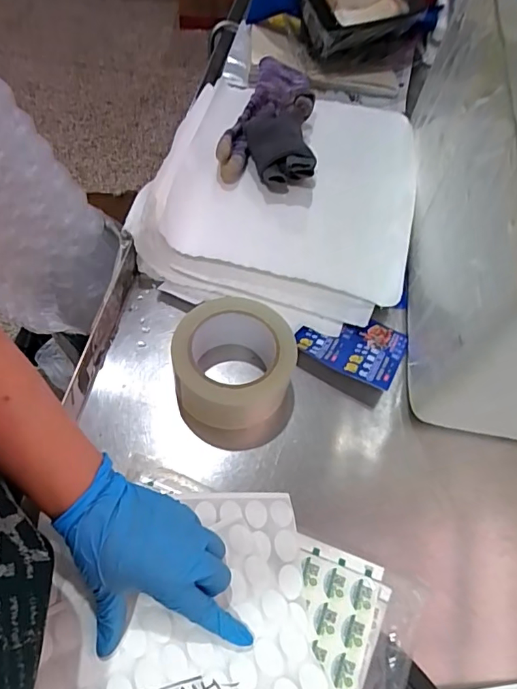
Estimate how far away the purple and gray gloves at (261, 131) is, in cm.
54.8
